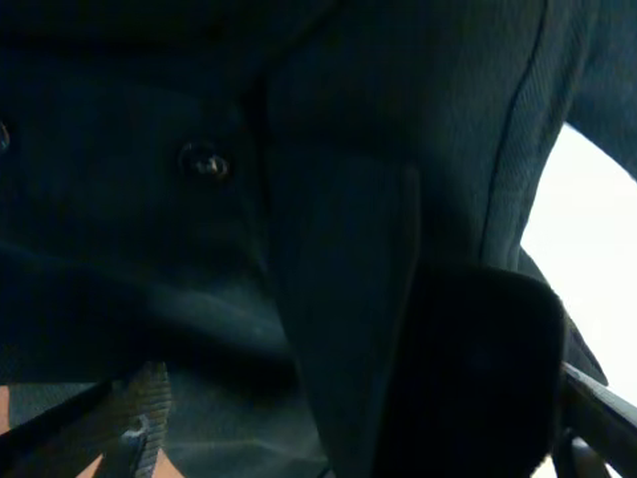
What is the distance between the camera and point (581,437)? The depth is 76 millimeters.
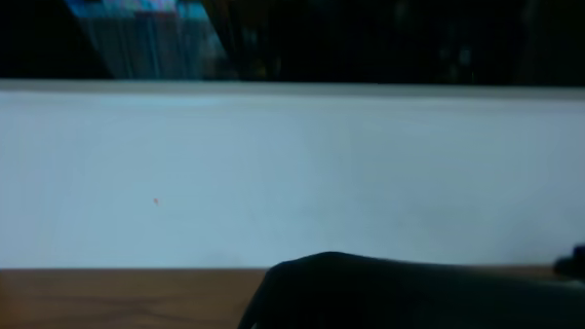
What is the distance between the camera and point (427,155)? The depth is 593 millimeters.
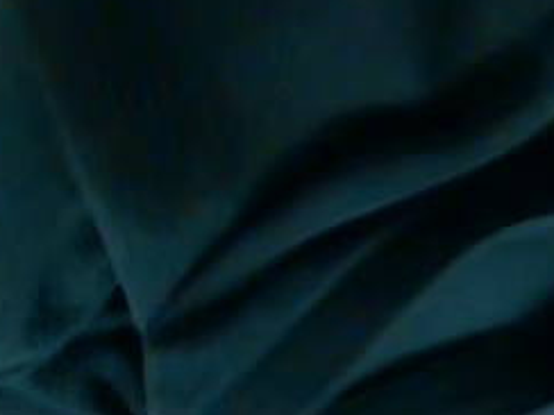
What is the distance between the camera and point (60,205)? The depth is 131 millimeters.
